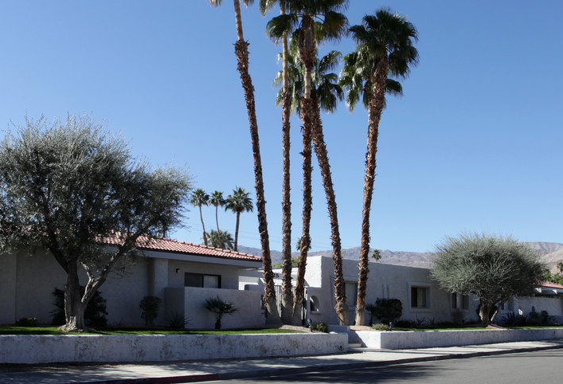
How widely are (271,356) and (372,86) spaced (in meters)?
14.2

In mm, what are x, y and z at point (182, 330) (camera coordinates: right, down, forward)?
(-3620, 5049, 23725)

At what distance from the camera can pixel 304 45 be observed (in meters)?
25.9

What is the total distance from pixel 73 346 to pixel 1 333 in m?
2.30

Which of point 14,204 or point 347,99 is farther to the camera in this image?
point 347,99

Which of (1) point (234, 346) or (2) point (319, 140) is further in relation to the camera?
(2) point (319, 140)

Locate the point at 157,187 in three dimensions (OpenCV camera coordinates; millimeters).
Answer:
(-3636, -129, 18767)

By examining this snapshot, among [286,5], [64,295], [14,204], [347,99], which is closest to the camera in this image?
[14,204]

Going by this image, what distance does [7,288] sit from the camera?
21.6m

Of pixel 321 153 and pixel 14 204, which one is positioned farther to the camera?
pixel 321 153

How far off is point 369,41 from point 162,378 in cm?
1806

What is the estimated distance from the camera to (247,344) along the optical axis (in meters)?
19.1

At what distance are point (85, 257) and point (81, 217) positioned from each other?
1.46 meters

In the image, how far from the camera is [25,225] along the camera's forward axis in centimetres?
1743

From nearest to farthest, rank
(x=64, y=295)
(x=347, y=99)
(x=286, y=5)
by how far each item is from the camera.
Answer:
(x=64, y=295), (x=286, y=5), (x=347, y=99)

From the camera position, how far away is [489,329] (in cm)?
3139

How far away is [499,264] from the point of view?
33039 millimetres

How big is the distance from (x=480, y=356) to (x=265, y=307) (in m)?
8.18

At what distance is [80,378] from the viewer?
13437 millimetres

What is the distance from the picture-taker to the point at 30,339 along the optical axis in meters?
15.2

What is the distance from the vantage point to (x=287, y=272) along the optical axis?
80.1 feet

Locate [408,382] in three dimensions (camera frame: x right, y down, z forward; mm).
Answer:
(2828, 4251, 14863)

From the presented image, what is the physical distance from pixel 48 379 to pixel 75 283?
586 cm
